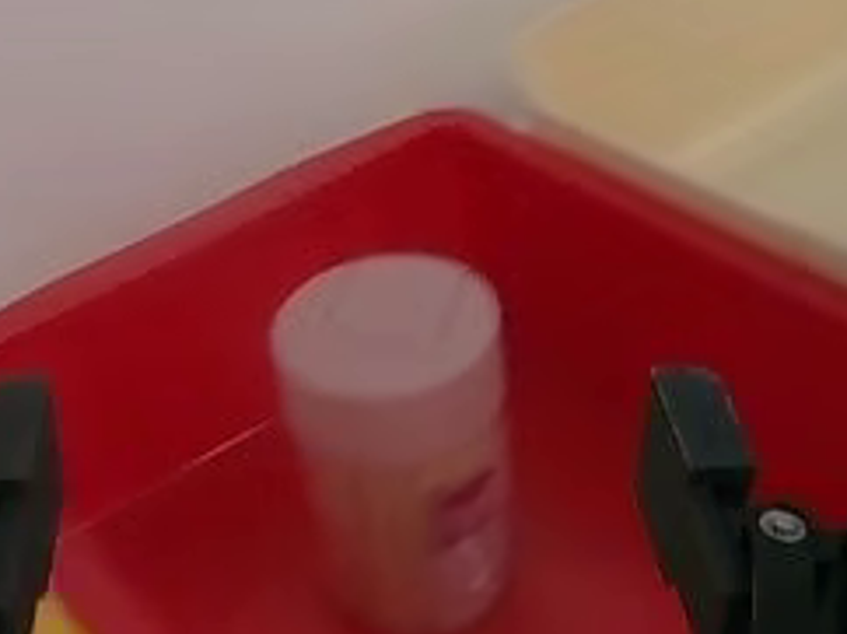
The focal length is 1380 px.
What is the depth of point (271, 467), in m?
0.388
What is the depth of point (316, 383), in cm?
28.9
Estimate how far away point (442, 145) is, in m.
0.407
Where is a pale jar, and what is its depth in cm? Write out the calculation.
Pixel: (400, 439)
Opposite edges: (294, 451), (507, 439)
Size in pixels = sqrt((507 - 294)**2 + (451 - 439)**2) = 213 px
Actual size ~ 4.8 cm
Distance from the camera = focal length * actual size / size in pixels = 1380 * 4.8 / 213 = 31.1 cm
